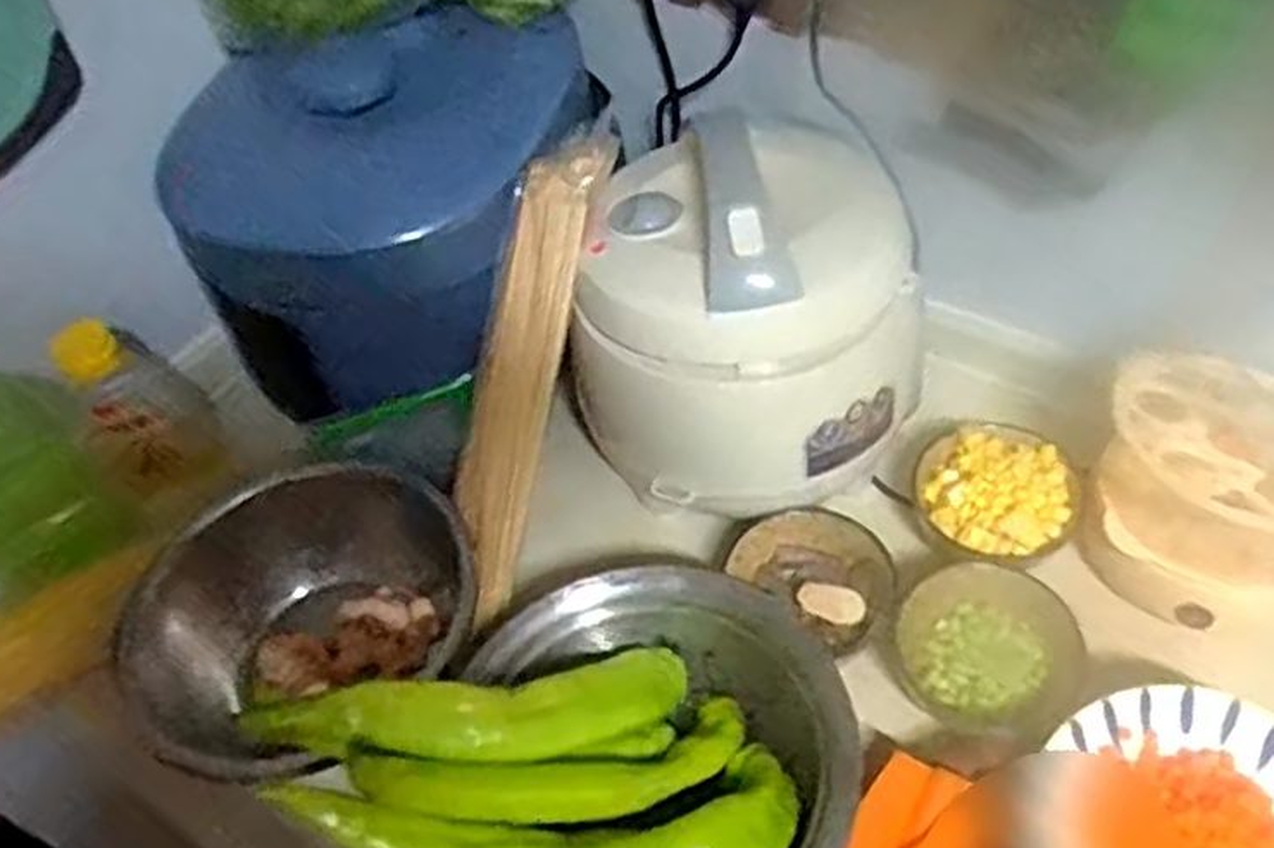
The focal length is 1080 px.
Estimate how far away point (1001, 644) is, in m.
0.655
